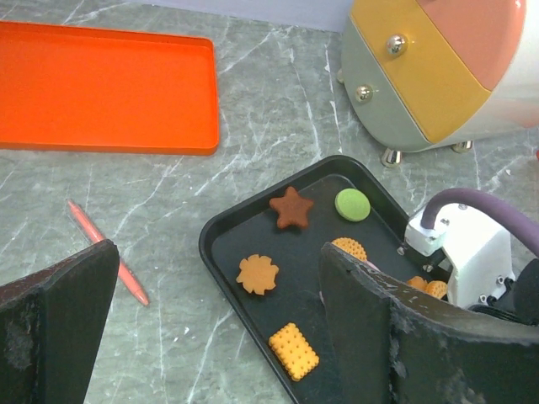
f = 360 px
If this photo were mirrored horizontally, on which side of the gripper would the green round appear, right or left? Answer: Left.
If you covered the left half of this photo with your hand, would most of the baking tray at (77, 88) still be visible? Answer: No.
